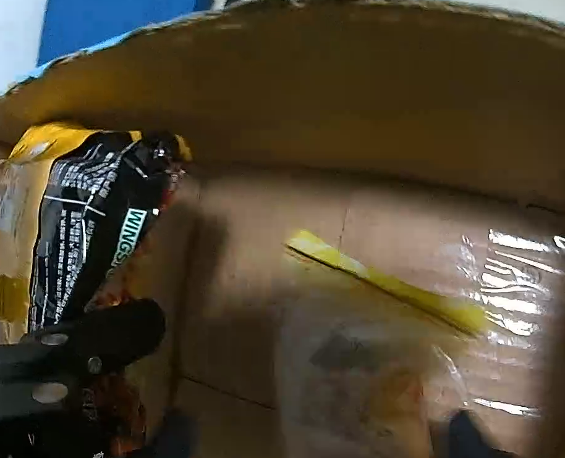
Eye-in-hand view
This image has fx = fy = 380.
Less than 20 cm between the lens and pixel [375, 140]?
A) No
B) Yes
B
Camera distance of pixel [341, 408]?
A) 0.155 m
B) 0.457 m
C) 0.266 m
A
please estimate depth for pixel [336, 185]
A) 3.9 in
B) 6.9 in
B
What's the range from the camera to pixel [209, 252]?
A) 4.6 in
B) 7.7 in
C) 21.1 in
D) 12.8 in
B
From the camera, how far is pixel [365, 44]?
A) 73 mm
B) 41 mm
A
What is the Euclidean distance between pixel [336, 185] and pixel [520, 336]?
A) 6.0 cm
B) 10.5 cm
B
